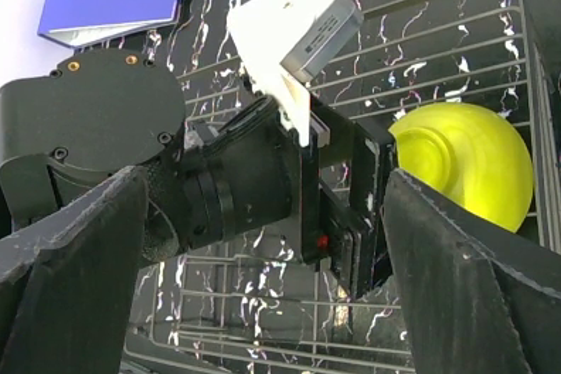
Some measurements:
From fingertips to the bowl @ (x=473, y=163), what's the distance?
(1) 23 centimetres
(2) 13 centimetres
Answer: (1) 23 centimetres
